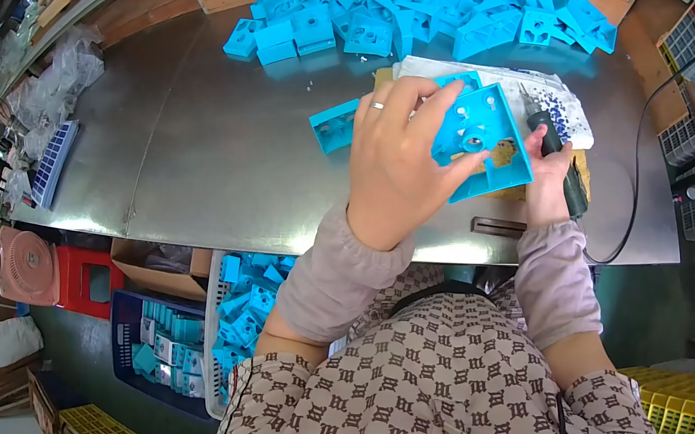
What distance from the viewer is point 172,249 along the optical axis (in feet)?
3.525

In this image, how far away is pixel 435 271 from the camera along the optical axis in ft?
2.206

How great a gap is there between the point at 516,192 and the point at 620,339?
1.229m

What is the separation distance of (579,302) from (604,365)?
86mm

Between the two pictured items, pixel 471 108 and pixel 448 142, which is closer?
pixel 471 108

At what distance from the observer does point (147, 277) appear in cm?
116.3

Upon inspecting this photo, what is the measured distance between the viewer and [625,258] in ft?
1.246

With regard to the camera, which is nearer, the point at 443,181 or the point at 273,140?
the point at 443,181

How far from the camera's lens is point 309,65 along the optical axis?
60.0 centimetres

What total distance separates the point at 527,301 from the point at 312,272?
26.4 centimetres

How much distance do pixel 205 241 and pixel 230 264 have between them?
17.49 inches

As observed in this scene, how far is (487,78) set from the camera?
18.46 inches

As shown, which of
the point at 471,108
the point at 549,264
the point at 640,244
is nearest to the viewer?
the point at 471,108

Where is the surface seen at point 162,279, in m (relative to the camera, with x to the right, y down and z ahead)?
(-0.823, 0.260, 1.161)

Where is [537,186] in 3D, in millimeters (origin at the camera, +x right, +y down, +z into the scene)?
(245, -42, 346)

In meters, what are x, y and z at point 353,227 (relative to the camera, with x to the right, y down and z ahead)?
(0.005, 0.009, 0.254)

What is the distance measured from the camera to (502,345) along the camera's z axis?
0.253 m

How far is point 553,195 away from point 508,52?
0.423 meters

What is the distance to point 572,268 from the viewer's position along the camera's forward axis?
286 mm

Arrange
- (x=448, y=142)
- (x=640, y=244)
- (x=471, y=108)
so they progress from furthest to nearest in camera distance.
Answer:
(x=640, y=244), (x=448, y=142), (x=471, y=108)

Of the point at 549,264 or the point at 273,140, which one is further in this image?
the point at 273,140

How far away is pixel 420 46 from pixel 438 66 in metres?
0.142

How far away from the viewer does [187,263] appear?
1035 millimetres
